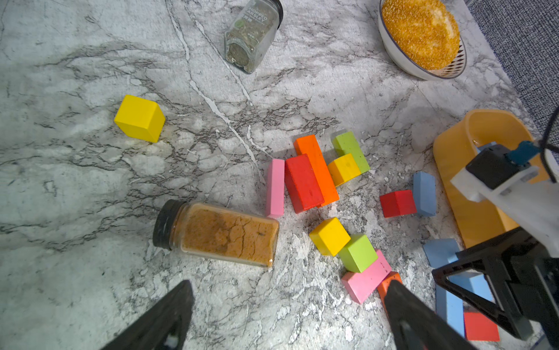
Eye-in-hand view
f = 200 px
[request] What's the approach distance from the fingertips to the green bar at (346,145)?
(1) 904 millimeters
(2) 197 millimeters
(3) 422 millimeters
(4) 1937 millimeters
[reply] (2) 197 millimeters
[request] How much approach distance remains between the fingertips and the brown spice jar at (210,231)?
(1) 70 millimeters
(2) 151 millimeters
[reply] (1) 70 millimeters
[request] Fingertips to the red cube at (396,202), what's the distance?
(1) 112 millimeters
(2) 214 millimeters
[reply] (2) 214 millimeters
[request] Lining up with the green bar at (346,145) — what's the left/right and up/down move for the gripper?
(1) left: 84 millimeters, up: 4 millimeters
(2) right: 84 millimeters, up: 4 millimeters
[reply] (2) right: 84 millimeters, up: 4 millimeters
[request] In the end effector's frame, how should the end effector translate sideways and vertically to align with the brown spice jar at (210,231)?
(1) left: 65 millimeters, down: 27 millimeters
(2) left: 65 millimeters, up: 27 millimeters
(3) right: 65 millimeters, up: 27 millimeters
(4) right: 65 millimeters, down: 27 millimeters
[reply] (1) left: 65 millimeters, down: 27 millimeters
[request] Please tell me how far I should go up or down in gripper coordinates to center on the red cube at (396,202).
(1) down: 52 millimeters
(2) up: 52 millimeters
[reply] (1) down: 52 millimeters
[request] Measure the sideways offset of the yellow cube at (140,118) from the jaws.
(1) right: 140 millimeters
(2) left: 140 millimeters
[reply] (2) left: 140 millimeters
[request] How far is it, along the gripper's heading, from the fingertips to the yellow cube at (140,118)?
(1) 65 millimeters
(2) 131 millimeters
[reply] (2) 131 millimeters
